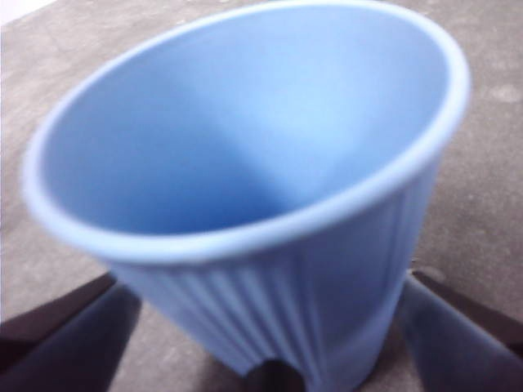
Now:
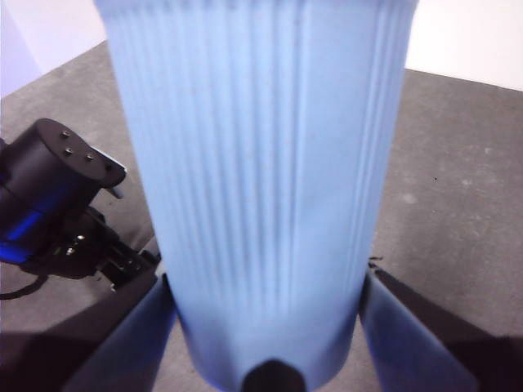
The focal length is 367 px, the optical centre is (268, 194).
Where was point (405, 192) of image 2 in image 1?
[497, 83]
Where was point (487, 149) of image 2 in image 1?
out of view
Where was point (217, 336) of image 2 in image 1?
out of view
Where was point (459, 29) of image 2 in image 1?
out of view
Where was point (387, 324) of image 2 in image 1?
on the gripper
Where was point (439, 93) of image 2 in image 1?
out of view
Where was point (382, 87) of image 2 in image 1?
moved
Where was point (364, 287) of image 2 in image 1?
on the gripper
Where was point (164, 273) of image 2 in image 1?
on the gripper
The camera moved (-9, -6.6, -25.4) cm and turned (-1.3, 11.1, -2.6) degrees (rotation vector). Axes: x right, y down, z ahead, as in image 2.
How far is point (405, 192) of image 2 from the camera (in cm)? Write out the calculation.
In image 1: (497, 83)
Lens distortion: small
Without the rotation = (497, 83) rotated by (1.3, -11.1, 2.6) degrees = (413, 93)
Parallax in y = 93 - 192 = -99 px
Pixels from centre = 93 - 194 = -101 px
Depth = (focal length × move down - pixels from centre × move ahead) / parallax = (367 × (-6.6) - (-101) × (-25.4)) / (-99) = (-2422.2 - 2565.4) / (-99) = -4987.6 / (-99) = 50.4 cm
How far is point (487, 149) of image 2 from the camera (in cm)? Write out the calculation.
In image 1: out of view, so can't triangulate
Depth ≈ 55.2 cm
